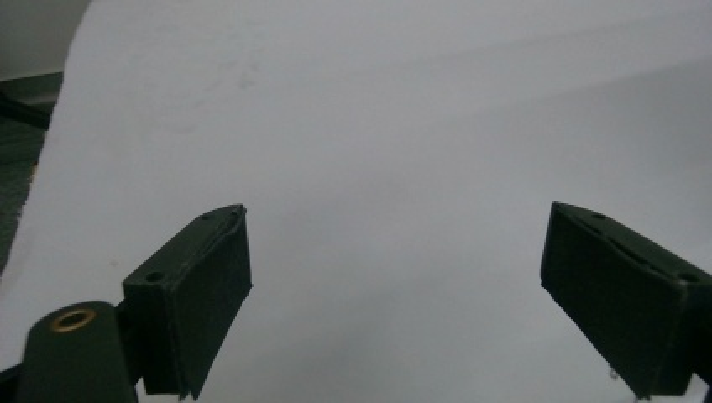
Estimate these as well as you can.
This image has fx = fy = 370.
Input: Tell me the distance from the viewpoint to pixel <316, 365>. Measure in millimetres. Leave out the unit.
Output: 137
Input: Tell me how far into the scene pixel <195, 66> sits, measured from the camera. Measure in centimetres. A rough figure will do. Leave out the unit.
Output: 27
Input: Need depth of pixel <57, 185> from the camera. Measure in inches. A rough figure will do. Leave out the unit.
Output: 8
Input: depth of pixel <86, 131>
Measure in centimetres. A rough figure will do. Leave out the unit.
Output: 22
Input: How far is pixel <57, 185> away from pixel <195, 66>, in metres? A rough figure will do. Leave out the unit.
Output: 0.13
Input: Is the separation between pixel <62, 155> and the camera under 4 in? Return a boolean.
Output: False
